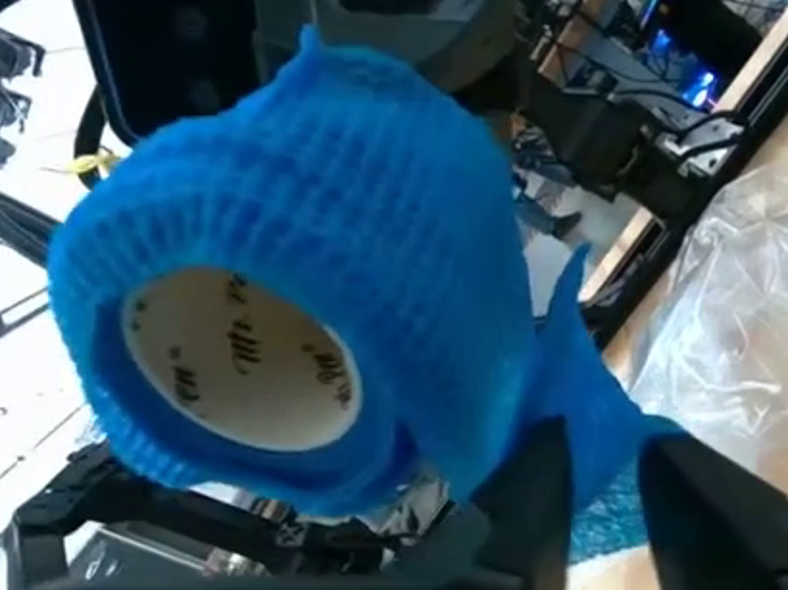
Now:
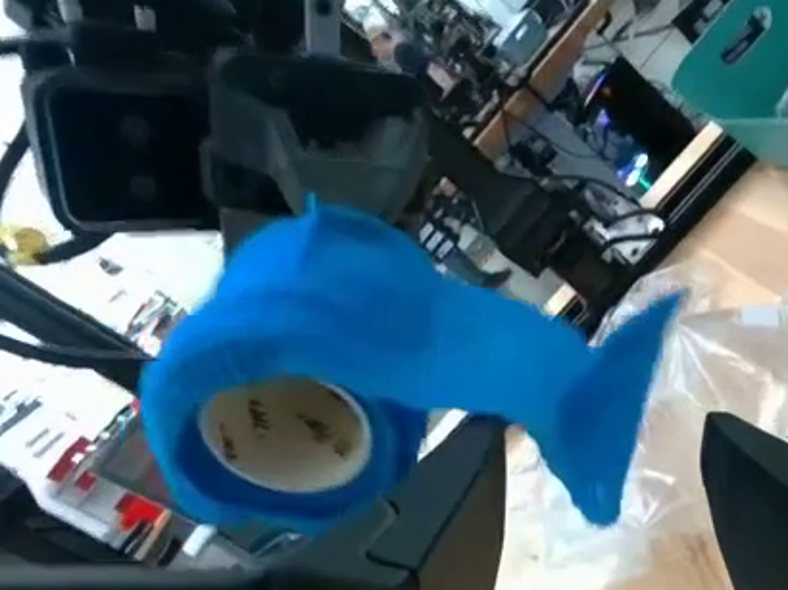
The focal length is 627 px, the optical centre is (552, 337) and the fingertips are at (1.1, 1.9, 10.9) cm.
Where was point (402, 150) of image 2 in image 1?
[468, 7]
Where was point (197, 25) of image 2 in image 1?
out of view
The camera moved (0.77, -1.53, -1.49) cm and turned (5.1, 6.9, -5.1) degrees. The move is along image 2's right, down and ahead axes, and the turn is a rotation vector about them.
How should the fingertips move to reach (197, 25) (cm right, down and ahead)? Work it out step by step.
Match in image 1: out of view, so can't triangulate
Estimated depth ≈ 24.1 cm
Right of the camera ≈ -13.8 cm
Down from the camera ≈ -12.1 cm
Offset = (right, down, depth) − fingertips = (-13.8, -12.1, 24.1) − (1.1, 1.9, 10.9) = (-14.9, -14.0, 13.2) cm
Between the fingers? no
